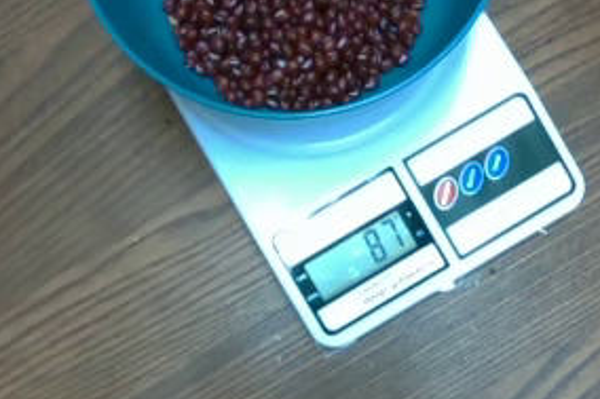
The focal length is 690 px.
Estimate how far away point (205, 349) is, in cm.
34.5
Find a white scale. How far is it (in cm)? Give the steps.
Location: (387, 193)
Opposite edges: (250, 227), (525, 75)
Size in pixels = √((525 - 250)² + (227 - 75)²) = 314 px
Actual size ≈ 15.3 cm
Depth = focal length · actual size / size in pixels = 690 · 15.3 / 314 = 33.6 cm
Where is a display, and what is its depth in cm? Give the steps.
Location: (379, 243)
Opposite edges: (315, 282), (408, 228)
Size in pixels = √((408 - 315)² + (282 - 228)²) = 108 px
Actual size ≈ 5.2 cm
Depth = focal length · actual size / size in pixels = 690 · 5.2 / 108 = 33.2 cm
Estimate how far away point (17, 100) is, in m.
0.357
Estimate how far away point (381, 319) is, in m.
0.332
